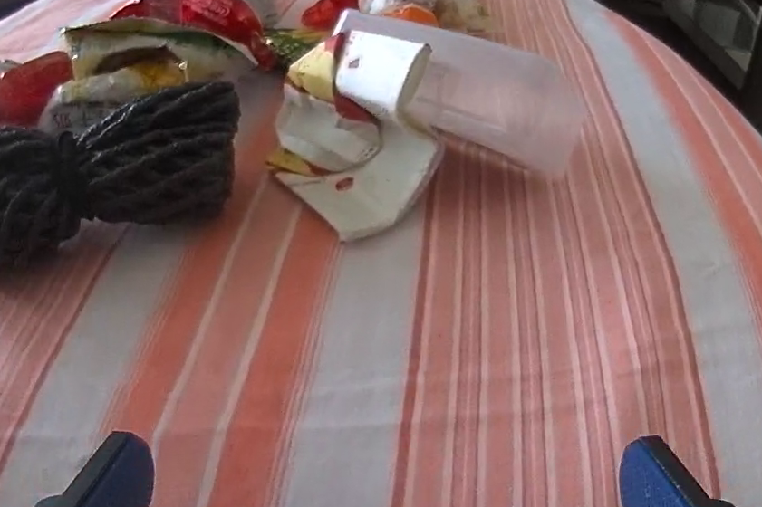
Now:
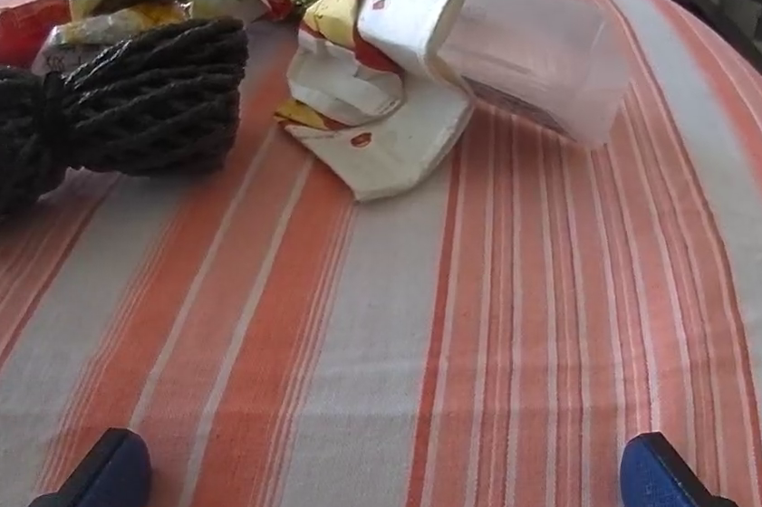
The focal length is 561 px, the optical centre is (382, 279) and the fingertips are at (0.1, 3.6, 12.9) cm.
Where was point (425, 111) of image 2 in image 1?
[400, 156]
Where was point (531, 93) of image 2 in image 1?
[492, 139]
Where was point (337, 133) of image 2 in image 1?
[322, 179]
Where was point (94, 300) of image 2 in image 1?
[115, 336]
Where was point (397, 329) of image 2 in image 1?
[380, 351]
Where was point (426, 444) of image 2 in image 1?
[407, 446]
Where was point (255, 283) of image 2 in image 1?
[256, 317]
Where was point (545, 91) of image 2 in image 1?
[505, 137]
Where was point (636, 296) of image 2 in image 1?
[591, 310]
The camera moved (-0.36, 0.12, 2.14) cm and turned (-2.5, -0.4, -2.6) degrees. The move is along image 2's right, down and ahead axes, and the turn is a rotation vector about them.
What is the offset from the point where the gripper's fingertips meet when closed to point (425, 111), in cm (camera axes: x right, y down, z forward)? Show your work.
Same point in image 1: (400, 156)
Lens distortion: too large to triangulate
Depth by eye ≈ 16.7 cm
Right of the camera ≈ 1.3 cm
Down from the camera ≈ -5.2 cm
From the fingertips = (right, down, depth) − fingertips = (1.3, -5.2, 16.7) − (0.1, 3.6, 12.9) = (1.2, -8.8, 3.8) cm
Is that point where the fingertips would close? no
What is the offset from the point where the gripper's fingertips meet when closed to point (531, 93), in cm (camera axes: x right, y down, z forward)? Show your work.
Same point in image 1: (492, 139)
Lens distortion: too large to triangulate
Depth by eye ≈ 14.1 cm
Right of the camera ≈ 4.0 cm
Down from the camera ≈ -5.0 cm
From the fingertips = (right, down, depth) − fingertips = (4.0, -5.0, 14.1) − (0.1, 3.6, 12.9) = (3.9, -8.6, 1.2) cm
Is that point where the fingertips would close? no
